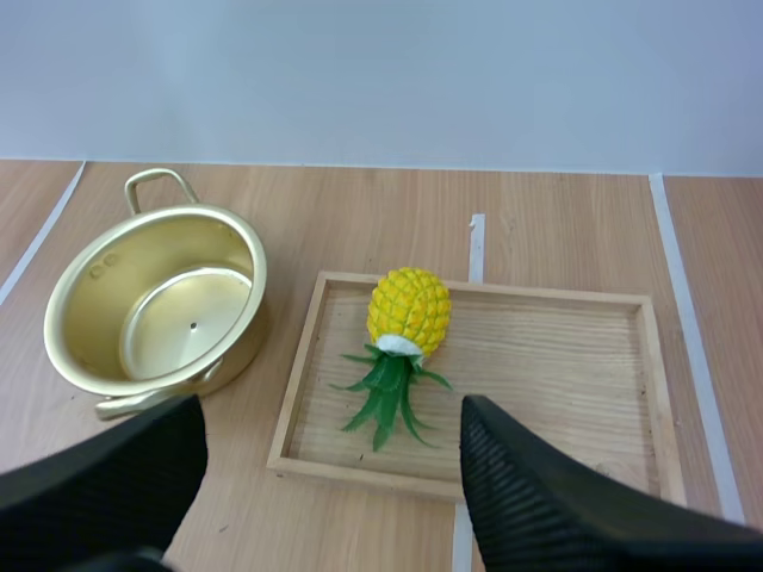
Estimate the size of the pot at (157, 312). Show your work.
Actual span ≈ 16.0 cm
Edge pixels: (103, 395), (229, 212)
Apparent span = √((229 - 103)² + (395 - 212)²) = 222 px
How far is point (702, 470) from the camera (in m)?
0.300
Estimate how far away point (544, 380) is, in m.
0.335
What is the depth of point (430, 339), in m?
0.316
